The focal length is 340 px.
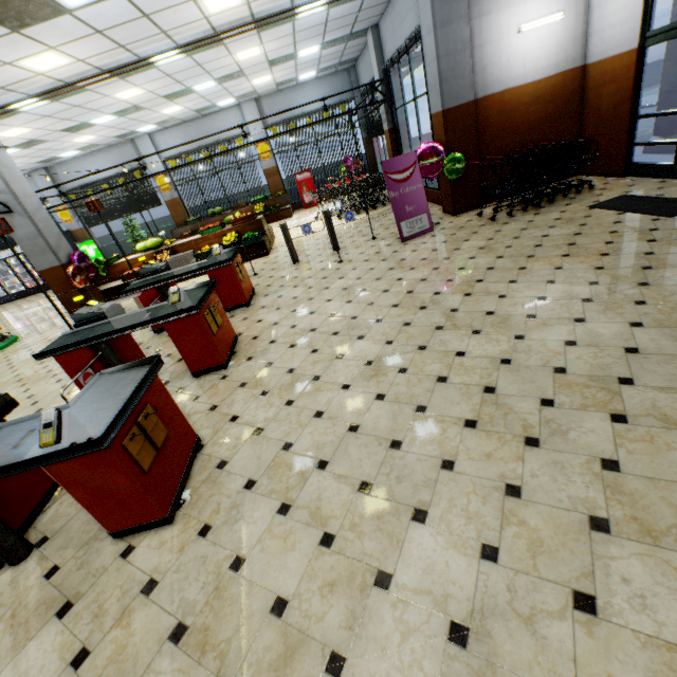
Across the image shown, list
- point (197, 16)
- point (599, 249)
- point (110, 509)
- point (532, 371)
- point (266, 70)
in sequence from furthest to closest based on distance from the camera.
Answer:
point (266, 70)
point (197, 16)
point (599, 249)
point (532, 371)
point (110, 509)

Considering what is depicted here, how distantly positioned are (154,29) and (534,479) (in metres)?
9.41

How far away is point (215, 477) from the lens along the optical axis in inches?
118

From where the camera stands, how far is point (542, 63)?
7.19m

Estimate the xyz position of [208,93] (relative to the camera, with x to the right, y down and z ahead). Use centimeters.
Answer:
(-462, -873, 1207)

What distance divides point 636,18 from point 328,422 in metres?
8.89

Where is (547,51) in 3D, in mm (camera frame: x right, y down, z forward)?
(4381, -6022, 7098)

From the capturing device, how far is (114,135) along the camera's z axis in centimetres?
1387

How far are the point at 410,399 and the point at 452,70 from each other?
7.27 m

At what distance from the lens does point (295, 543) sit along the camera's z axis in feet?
7.46

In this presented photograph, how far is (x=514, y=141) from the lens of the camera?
7.84 m

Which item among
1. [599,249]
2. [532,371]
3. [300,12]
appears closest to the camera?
[532,371]

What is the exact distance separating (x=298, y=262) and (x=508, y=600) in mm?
7701

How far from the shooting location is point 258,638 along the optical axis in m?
1.87

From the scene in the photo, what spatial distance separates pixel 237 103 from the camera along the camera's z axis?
1500 centimetres

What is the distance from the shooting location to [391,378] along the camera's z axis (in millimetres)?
3508

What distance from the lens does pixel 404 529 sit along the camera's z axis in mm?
2154

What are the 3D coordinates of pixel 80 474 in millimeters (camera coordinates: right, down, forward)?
(-1770, 934, 2326)

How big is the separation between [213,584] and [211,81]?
1345 cm

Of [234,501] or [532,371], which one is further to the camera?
[532,371]

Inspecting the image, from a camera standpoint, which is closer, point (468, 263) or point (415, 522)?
point (415, 522)

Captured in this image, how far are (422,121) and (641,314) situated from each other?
5635 centimetres

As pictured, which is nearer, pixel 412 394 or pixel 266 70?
pixel 412 394
